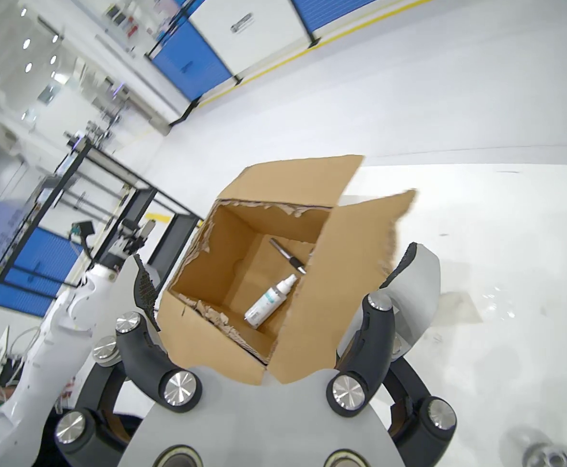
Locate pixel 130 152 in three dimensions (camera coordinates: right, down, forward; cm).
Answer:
(-329.1, -171.3, 467.1)

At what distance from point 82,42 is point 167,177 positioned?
256.6 cm

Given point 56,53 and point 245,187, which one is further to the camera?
point 56,53

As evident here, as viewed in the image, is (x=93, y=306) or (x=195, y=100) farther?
(x=195, y=100)

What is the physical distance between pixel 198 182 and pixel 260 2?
224.7 centimetres

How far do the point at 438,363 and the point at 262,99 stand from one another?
3.162m

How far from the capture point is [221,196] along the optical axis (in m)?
0.528

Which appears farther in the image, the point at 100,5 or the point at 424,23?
the point at 100,5

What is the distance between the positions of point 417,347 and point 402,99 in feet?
5.614

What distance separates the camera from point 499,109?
1133mm

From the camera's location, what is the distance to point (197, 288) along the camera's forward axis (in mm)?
516

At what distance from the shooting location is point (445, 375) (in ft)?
0.983

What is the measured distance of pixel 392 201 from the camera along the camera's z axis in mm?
270

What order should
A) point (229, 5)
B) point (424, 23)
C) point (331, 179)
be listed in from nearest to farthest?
point (331, 179) < point (424, 23) < point (229, 5)

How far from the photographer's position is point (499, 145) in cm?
105.4

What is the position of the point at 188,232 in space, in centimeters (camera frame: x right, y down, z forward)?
(-65.8, 0.0, 151.9)

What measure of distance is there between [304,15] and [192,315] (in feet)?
11.070

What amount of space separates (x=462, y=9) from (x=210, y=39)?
312.4cm

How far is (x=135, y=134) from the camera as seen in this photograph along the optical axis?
192.26 inches

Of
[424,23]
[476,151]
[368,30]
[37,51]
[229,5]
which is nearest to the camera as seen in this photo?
[476,151]

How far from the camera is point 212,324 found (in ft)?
1.178

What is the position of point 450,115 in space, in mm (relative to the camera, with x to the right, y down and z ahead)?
(940, -668, 1277)

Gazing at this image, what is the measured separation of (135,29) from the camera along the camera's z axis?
3629 millimetres
